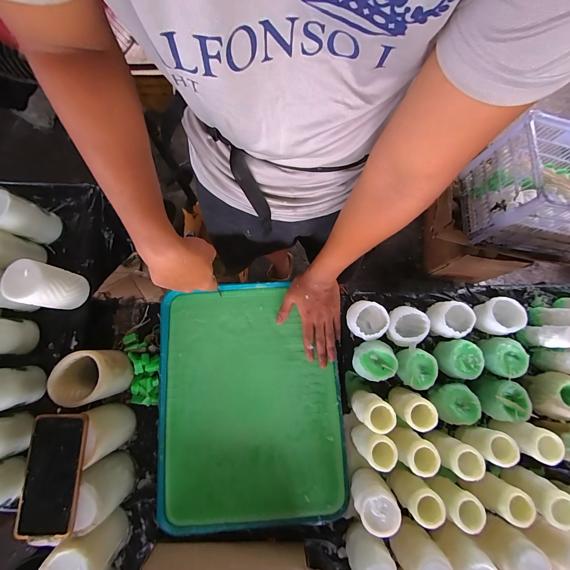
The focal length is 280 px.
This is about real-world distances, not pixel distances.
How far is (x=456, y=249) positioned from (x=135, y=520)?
46.87 inches

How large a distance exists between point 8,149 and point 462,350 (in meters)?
2.024

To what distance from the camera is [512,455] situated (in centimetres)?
45.5

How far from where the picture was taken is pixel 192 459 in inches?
19.70

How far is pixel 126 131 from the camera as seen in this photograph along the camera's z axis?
30.9 centimetres

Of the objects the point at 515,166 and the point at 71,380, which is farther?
the point at 515,166

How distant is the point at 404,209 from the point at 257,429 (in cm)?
45.6

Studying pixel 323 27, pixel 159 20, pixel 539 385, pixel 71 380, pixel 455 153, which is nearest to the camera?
pixel 159 20

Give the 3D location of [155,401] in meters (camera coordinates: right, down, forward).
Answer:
(-0.248, 0.224, 0.528)

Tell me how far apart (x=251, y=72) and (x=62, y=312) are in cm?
52.0

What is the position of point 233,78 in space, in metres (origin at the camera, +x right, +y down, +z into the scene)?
(-0.045, -0.181, 0.242)

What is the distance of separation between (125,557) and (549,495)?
0.719 m

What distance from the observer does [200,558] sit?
46.1 centimetres

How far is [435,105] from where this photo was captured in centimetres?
22.6

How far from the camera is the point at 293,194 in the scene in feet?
1.417

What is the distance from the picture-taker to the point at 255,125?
291mm

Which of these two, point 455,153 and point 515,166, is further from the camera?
point 515,166

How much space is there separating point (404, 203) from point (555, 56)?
6.15 inches

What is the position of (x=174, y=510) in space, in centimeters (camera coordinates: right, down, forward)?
(-19.5, 39.7, 48.5)

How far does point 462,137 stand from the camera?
0.236 meters

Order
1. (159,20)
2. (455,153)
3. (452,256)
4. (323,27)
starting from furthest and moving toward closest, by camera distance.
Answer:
(452,256) → (455,153) → (323,27) → (159,20)

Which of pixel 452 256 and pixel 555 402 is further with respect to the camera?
pixel 452 256

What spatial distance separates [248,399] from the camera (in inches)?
21.07
